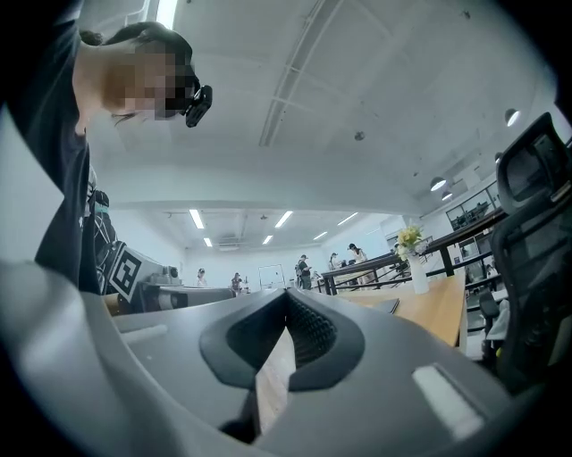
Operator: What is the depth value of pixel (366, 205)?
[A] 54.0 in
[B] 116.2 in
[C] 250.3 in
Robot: B
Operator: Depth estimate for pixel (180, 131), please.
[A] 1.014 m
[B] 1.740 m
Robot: B
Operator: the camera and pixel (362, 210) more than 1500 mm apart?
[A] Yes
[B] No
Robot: A
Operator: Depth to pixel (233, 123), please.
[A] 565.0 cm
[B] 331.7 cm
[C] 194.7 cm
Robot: C
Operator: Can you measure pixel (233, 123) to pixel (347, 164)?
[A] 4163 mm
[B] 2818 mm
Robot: B
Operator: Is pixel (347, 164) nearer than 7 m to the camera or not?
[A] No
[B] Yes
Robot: B
